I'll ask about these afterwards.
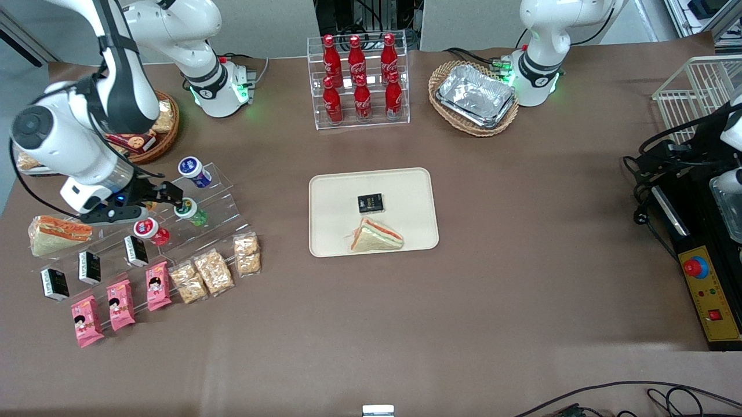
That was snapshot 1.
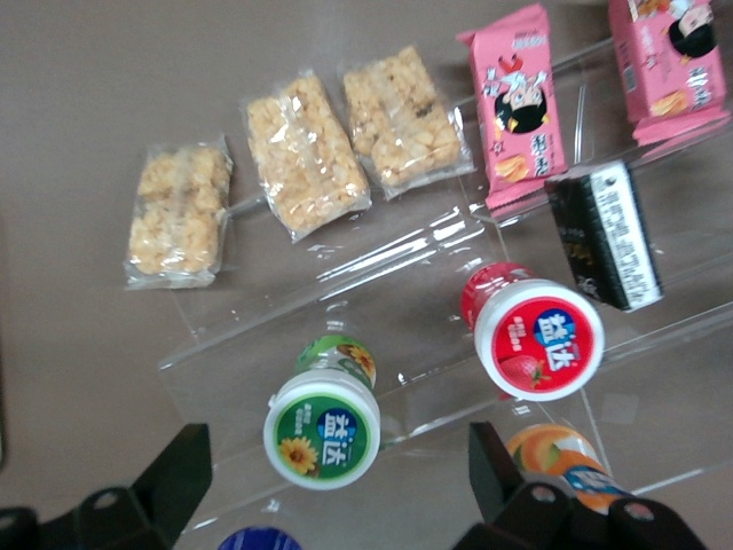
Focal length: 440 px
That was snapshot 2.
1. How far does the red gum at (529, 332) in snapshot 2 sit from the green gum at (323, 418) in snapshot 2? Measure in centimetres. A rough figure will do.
~10cm.
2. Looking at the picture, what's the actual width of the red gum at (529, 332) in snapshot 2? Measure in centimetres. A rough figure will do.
~5cm.
